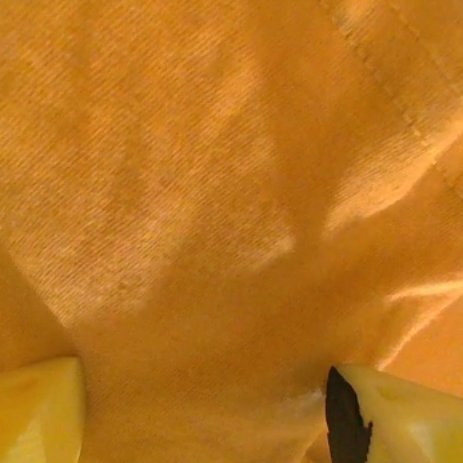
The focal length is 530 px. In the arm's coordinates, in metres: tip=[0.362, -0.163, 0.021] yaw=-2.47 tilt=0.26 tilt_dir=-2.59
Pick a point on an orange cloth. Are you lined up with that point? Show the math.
Orange cloth: at (226, 138)
Where the gripper would land: (201, 385)
Error right in the picture: about 0.005 m
Error up in the picture: about 0.047 m
Picture right, in the arm's axes = (cos(yaw), sin(yaw)) = (cos(-2.47), sin(-2.47)) = (-0.783, -0.622)
Picture up, in the arm's axes = (-sin(yaw), cos(yaw)) = (0.622, -0.783)
Move = error right * picture right + error up * picture up = 0.005 * (-0.783, -0.622) + 0.047 * (0.622, -0.783) = (0.025, -0.040) m
Goal = tip + move = (0.362, -0.163) + (0.025, -0.040) = (0.387, -0.203) m
Length of the move = sqrt(0.025^2 + (-0.040)^2) = 0.047 m
Lined up (within 0.02 m)? 0.047 >= 0.02, so no
